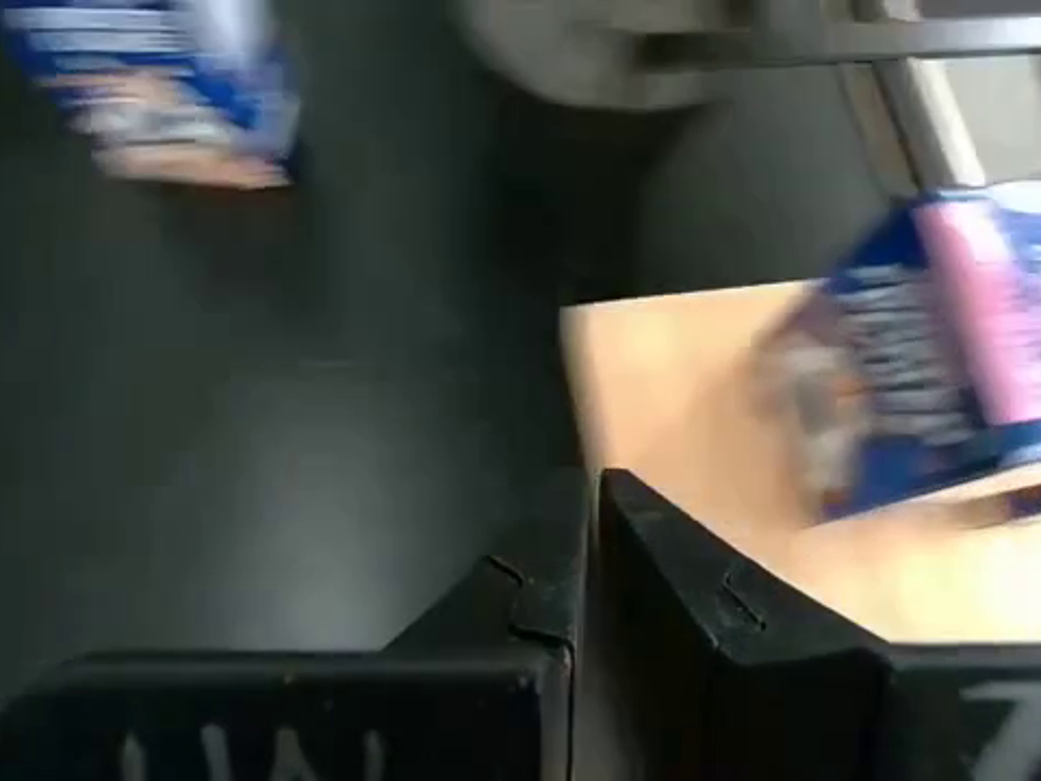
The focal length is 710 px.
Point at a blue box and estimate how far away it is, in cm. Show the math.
Position in the image: (959, 369)
Edges: (917, 199), (986, 475)
Span in pixels = √((986 − 917)² + (475 − 199)²) = 284 px
Physical span ≈ 6.8 cm
Depth = focal length × physical span ÷ span in pixels = 710 × 6.8 ÷ 284 = 17.0 cm
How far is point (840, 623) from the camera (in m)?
0.063
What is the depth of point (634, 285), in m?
0.343
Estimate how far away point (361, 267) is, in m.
0.335
